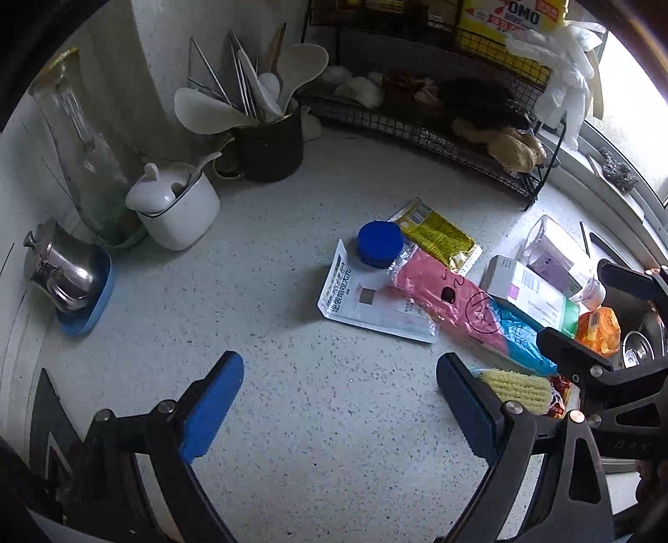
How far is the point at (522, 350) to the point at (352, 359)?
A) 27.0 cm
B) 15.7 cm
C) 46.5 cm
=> B
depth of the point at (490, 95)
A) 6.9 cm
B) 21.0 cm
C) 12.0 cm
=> B
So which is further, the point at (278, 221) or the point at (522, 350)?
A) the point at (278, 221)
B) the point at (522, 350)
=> A
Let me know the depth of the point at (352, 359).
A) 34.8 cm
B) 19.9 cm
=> B
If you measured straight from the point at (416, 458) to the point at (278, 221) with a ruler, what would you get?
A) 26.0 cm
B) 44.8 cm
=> A
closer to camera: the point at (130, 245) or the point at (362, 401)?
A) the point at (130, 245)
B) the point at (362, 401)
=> B
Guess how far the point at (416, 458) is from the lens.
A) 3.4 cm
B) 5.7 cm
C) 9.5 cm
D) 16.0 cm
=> D
